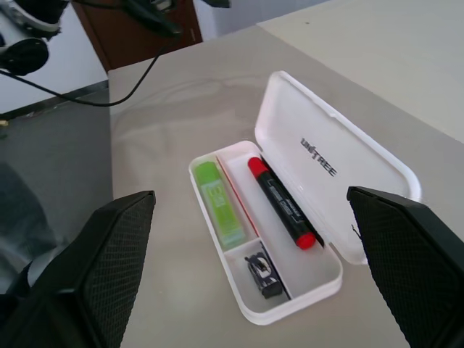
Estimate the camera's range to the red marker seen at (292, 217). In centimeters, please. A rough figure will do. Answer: 25 cm
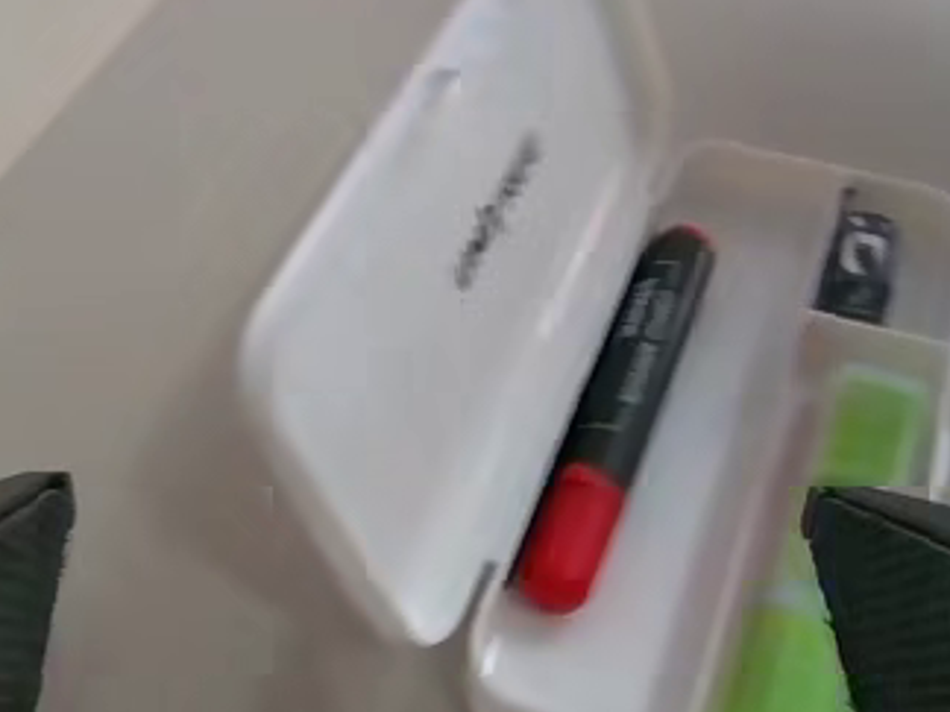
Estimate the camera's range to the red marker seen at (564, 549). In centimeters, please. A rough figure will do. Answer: 24 cm
